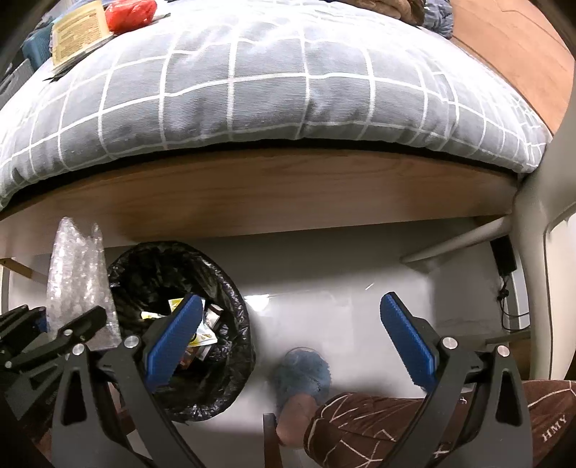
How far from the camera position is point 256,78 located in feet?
0.37

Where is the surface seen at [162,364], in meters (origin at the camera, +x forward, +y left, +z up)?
(0.061, 0.049, -0.048)

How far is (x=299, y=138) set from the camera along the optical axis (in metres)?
0.15

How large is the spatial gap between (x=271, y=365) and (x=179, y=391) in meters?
0.26

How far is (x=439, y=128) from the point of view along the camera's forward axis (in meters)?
0.14

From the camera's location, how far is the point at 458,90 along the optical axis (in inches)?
5.31

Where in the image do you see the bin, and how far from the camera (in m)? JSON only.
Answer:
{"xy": [230, 364], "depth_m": 0.262}

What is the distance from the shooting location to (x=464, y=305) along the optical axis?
599mm

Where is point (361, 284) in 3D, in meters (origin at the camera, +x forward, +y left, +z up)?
(0.584, -0.187, -0.137)

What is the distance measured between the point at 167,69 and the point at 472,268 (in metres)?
1.00

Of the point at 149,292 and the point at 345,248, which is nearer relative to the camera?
the point at 149,292

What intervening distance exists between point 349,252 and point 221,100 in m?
0.55

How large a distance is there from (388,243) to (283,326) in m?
0.40

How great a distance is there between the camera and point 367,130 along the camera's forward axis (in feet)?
0.48

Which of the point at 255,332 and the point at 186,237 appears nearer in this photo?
the point at 186,237

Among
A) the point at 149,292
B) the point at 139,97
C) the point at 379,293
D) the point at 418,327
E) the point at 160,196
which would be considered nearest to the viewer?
the point at 418,327

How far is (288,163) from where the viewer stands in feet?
0.64

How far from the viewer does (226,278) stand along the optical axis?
0.983ft
